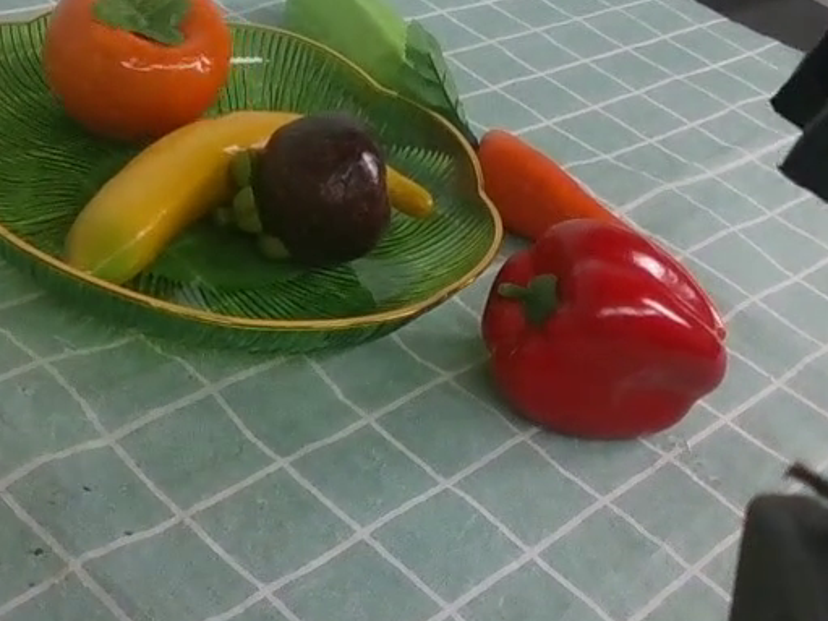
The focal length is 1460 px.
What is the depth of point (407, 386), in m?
0.585
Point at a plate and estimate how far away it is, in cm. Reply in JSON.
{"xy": [17, 164], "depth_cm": 61.6}
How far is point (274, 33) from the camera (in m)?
0.706
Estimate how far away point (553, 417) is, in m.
0.567
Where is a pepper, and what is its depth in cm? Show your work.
Position in the image: (600, 318)
Opposite edges: (525, 249), (671, 425)
Span in the image = sqrt((671 - 525)**2 + (425 - 249)**2) = 229 px
Real span ~ 8.9 cm
Distance = focal length * real span / span in the image = 1460 * 8.9 / 229 = 56.7 cm
